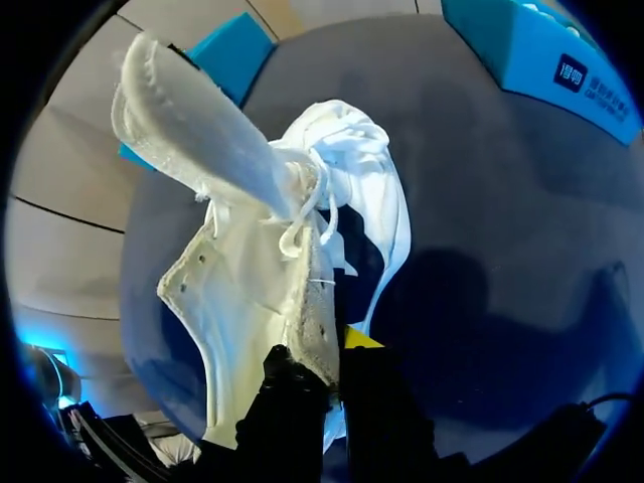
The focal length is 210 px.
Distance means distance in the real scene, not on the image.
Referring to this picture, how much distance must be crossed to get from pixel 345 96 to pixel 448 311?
259mm

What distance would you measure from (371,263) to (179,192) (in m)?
0.368

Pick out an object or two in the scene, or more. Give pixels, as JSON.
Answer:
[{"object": "white shoe", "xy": [251, 281]}]

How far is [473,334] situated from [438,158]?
0.155 metres

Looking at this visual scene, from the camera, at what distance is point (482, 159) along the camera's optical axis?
5.90 inches

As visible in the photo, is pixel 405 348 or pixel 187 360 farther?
pixel 187 360

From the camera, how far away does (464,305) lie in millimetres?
139

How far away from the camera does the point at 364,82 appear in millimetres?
210

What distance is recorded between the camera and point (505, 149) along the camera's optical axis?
0.141 m

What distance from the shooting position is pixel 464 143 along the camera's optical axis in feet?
0.518

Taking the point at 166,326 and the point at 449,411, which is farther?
the point at 166,326

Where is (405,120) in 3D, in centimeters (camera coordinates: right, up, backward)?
(7.1, 13.2, -18.3)

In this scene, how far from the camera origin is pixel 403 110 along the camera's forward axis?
185 mm

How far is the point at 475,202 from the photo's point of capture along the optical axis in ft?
0.486

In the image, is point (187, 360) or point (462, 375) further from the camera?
point (187, 360)

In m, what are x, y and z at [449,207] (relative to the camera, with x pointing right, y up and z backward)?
(0.094, 0.033, -0.156)

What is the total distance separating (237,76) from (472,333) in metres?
0.495

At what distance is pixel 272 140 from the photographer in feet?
0.785
